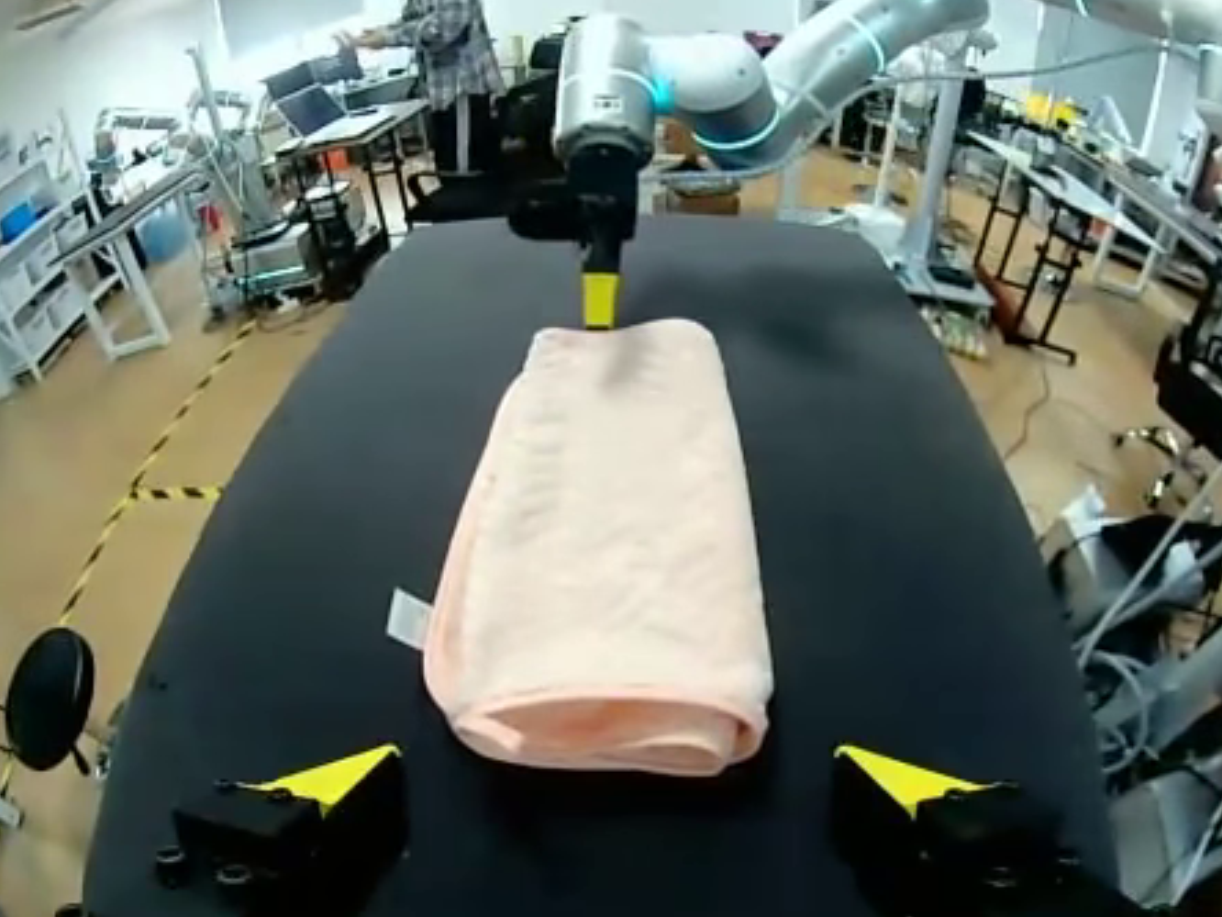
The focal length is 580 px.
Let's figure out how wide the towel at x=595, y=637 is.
I'd estimate 0.188 m.

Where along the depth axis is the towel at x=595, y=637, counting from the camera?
Roughly 0.289 m.

